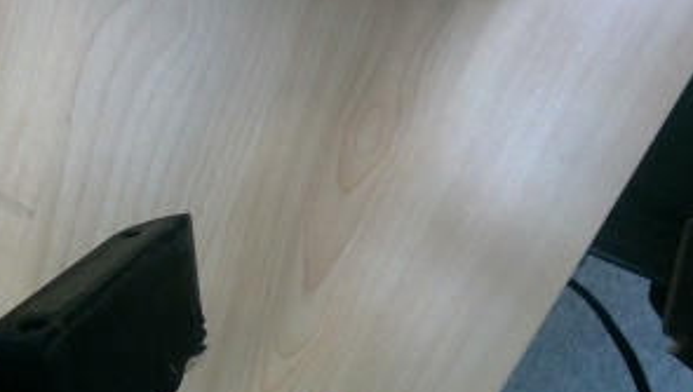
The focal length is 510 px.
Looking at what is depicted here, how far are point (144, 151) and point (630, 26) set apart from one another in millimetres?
231

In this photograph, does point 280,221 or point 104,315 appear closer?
point 104,315

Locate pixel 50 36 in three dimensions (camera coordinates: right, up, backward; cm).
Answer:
(-13.2, 7.1, -24.2)

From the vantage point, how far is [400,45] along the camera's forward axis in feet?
0.755

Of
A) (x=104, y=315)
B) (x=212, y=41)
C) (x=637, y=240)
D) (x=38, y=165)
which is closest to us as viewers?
(x=104, y=315)

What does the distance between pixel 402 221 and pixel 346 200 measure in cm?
3.0

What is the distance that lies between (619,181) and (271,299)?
0.602 feet

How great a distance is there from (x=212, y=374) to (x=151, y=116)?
0.462 feet

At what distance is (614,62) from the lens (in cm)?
22.4

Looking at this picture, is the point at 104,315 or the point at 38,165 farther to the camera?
the point at 38,165

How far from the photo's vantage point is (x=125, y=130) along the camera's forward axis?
250mm

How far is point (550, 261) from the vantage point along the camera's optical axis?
9.83 inches

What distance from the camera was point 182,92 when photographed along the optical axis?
0.243 meters

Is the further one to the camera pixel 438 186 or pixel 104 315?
pixel 438 186

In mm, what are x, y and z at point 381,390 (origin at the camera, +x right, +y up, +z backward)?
(20, -108, -277)

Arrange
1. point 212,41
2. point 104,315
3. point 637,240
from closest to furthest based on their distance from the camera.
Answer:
point 104,315 < point 212,41 < point 637,240

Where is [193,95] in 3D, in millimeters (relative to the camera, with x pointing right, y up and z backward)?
(-70, 46, -243)

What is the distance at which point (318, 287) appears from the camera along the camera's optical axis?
0.263 meters

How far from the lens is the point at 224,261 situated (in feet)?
0.865

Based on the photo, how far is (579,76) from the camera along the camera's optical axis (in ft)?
0.743

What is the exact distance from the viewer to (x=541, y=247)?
24.8 cm

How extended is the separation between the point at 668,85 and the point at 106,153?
0.869 ft

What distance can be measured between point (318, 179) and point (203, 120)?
0.196ft
